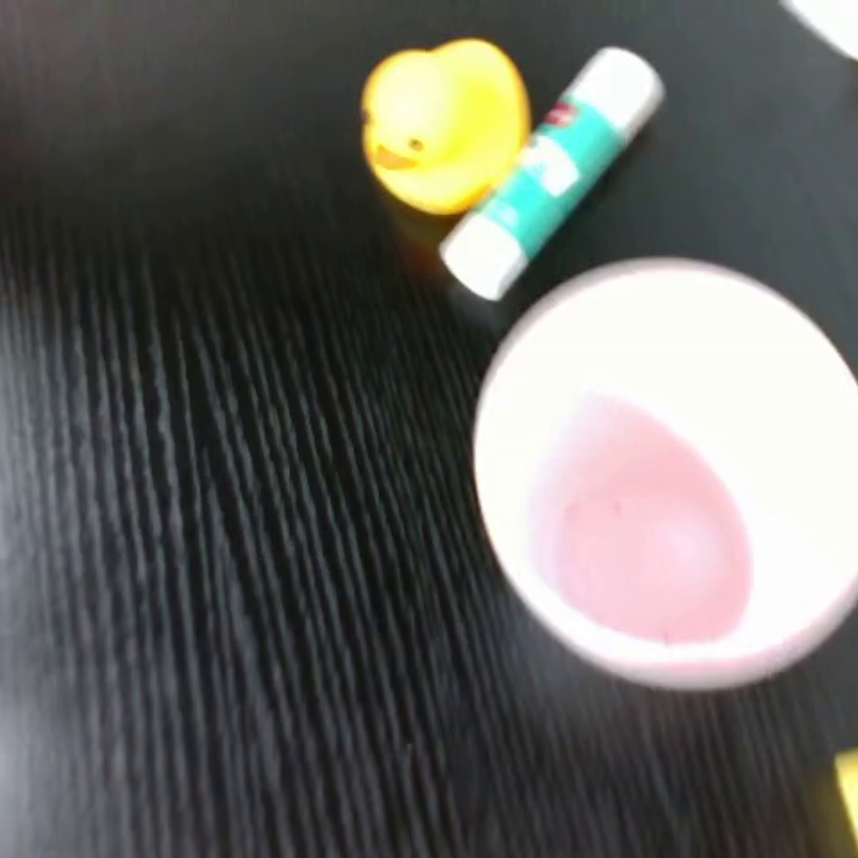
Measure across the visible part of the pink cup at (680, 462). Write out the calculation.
Actual size: about 12.9 cm
Edge pixels: (680, 261), (680, 687)
Size in the image = 687 - 261 = 426 px
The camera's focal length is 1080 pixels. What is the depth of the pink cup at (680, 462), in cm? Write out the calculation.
Distance from the camera = focal length * actual size / size in the image = 1080 * 12.9 / 426 = 32.7 cm
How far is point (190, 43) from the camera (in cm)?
37.2
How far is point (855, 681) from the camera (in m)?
0.30
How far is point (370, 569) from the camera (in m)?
0.31
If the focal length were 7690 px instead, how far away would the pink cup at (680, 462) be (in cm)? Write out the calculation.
Distance from the camera = focal length * actual size / size in the image = 7690 * 12.9 / 426 = 232.9 cm
